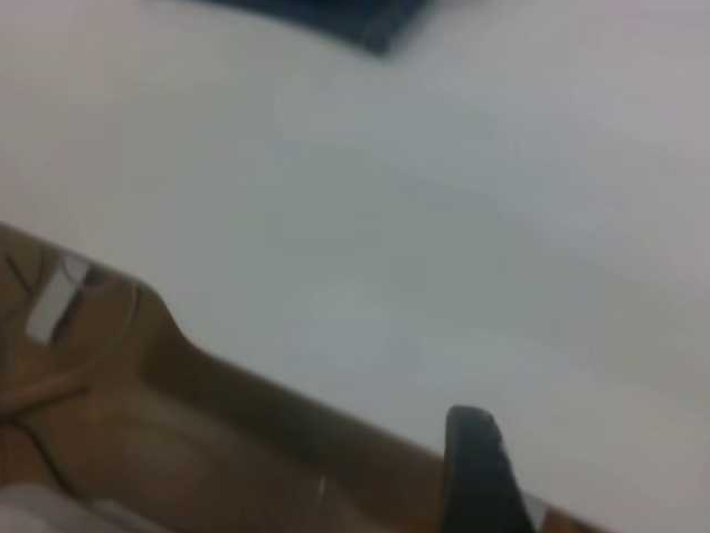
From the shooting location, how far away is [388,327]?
1.330ft

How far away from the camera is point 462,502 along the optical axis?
0.091m

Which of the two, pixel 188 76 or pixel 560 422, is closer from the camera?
pixel 560 422

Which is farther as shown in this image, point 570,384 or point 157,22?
point 157,22

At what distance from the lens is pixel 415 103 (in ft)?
1.499

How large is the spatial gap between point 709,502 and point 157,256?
0.346 metres

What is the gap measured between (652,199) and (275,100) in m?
0.251

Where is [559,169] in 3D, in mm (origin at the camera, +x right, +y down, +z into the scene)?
(127, -60, 428)

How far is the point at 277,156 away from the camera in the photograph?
1.495 feet

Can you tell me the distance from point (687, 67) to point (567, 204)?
123 mm

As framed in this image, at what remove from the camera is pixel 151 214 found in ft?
1.482

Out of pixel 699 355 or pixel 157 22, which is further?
pixel 157 22

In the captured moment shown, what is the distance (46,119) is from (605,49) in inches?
15.25

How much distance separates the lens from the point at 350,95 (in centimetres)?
46.5

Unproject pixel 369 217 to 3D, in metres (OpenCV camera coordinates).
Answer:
(0.009, -0.031, 0.432)

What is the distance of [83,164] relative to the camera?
47.1 centimetres

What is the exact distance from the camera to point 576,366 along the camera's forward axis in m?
0.385

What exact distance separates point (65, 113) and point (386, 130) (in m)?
0.231

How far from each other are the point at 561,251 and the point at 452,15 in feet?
0.613

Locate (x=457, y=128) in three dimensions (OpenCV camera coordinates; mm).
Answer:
(67, -90, 447)

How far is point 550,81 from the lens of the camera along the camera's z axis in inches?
17.71
